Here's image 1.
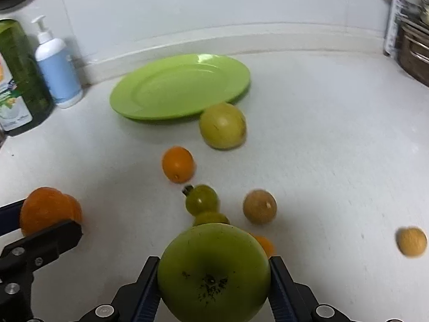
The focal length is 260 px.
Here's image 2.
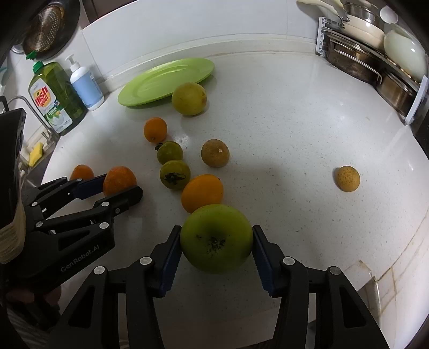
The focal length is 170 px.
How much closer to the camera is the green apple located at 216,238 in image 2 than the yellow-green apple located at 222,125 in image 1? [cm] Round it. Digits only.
16
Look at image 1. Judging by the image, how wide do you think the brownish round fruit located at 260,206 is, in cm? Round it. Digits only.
3
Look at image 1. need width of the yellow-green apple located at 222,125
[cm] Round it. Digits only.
5
